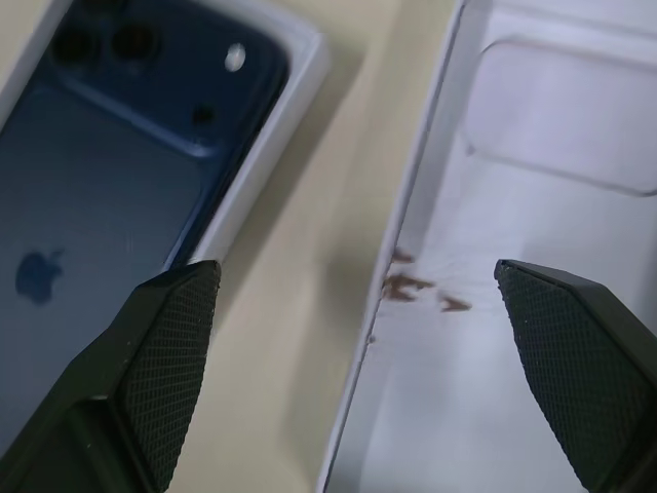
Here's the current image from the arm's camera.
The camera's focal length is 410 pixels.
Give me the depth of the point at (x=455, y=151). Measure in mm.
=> 127 millimetres
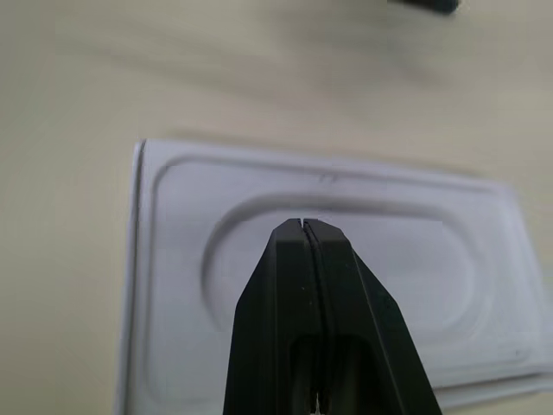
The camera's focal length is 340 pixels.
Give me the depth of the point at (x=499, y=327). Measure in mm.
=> 135 millimetres
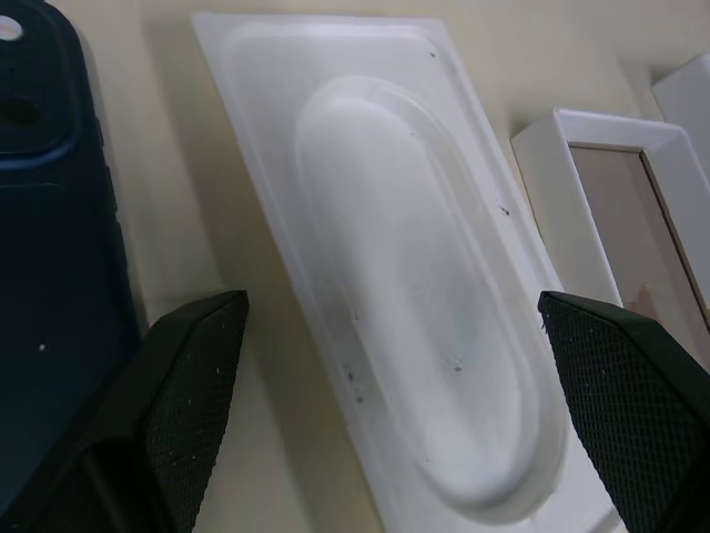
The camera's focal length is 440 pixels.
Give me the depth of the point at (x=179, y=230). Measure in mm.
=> 98 millimetres
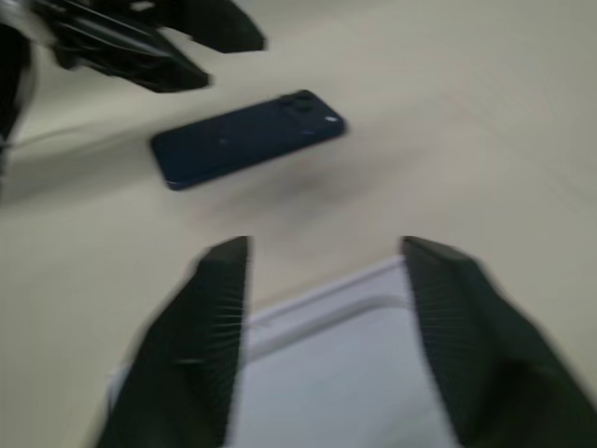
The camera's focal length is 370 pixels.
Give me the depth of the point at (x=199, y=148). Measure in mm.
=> 290 millimetres
